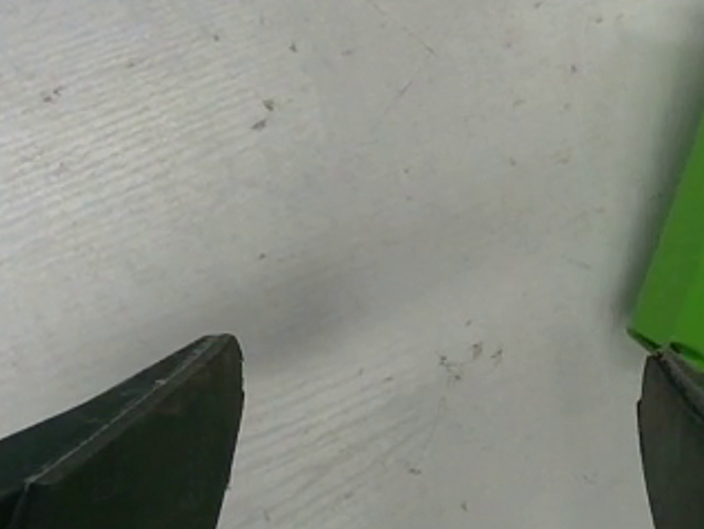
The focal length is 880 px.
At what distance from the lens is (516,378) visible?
0.292 meters

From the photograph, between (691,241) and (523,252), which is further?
(523,252)

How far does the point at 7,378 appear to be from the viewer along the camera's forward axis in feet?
0.856

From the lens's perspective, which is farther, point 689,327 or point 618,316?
point 618,316

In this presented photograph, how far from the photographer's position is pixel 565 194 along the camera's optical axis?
0.963 ft

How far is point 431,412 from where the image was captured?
286mm

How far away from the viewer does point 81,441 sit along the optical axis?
0.332 feet

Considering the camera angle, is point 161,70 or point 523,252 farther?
point 523,252

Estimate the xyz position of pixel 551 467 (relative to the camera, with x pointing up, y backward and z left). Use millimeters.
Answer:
(-70, -296, -69)

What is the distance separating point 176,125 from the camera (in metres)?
0.268

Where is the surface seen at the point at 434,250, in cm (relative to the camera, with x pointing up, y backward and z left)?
(0.5, -28.5, -2.7)

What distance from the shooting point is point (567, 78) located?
293mm

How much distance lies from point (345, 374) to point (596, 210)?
0.103m

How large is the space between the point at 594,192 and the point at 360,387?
0.342 feet

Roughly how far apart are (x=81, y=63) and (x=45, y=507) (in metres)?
0.199

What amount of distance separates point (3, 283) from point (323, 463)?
10.8 cm

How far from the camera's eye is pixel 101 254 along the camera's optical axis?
265 mm

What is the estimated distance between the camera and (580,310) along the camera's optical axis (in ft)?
0.972

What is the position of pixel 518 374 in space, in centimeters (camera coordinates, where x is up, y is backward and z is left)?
(-3.7, -29.2, -5.7)

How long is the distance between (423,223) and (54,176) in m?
0.110
